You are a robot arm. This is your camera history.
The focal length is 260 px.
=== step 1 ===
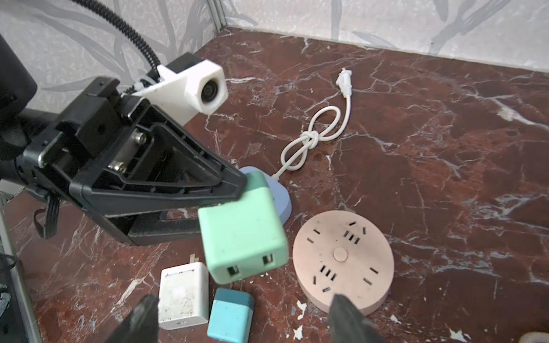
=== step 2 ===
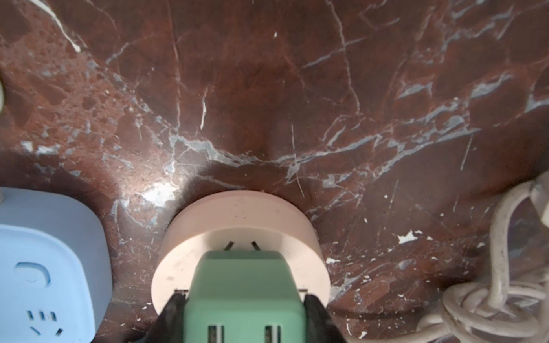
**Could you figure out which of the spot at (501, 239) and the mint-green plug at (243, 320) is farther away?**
the spot at (501, 239)

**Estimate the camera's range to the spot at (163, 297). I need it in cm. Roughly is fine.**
14 cm

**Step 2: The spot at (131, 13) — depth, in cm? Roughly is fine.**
10 cm

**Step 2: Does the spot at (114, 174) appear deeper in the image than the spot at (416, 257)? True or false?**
false

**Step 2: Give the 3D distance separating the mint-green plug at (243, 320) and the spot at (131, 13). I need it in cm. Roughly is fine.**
12 cm

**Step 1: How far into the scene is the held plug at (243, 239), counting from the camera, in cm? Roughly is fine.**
13 cm

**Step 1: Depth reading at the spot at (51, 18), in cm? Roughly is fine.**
50 cm

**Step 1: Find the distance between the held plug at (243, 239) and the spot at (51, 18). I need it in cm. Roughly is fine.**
68 cm

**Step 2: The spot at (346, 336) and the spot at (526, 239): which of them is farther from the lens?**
the spot at (346, 336)

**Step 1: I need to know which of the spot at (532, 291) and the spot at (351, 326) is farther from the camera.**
the spot at (532, 291)

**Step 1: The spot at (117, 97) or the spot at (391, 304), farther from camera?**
the spot at (391, 304)

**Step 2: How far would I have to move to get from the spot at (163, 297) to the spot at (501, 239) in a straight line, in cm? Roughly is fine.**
19 cm

